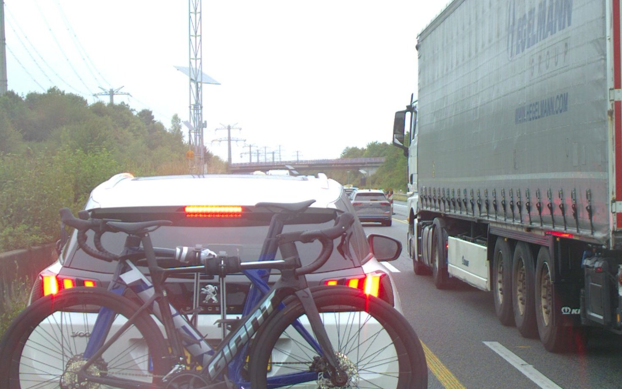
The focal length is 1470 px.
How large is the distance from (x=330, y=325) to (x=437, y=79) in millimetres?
17605

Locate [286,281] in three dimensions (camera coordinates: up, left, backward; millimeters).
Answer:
(-339, 98, -5756)

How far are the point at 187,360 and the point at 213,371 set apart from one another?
0.32 m

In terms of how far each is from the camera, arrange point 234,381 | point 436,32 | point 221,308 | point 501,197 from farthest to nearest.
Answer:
point 436,32
point 501,197
point 221,308
point 234,381

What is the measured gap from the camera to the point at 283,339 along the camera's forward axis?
18.2 feet

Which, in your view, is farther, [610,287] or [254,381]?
[610,287]

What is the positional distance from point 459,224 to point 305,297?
16.1 m

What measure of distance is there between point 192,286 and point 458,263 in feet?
50.5

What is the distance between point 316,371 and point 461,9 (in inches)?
565

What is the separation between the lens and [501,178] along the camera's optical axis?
16140 millimetres

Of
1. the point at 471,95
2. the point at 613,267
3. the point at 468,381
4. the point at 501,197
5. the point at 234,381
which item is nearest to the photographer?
the point at 234,381

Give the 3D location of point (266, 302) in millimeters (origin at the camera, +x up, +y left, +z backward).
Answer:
(-423, 178, -5784)

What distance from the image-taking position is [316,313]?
561cm

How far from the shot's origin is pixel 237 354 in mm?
5443

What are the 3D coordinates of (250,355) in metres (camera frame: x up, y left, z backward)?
(-0.60, 0.23, -5.52)

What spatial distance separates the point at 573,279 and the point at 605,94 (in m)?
2.50

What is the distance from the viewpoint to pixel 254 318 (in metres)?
5.85

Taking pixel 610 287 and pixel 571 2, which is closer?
pixel 610 287

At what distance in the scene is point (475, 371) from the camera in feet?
40.3

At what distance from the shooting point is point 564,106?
41.1 ft

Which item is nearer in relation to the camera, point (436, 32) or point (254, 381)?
point (254, 381)

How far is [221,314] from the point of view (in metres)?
6.09

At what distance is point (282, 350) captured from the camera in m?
5.56
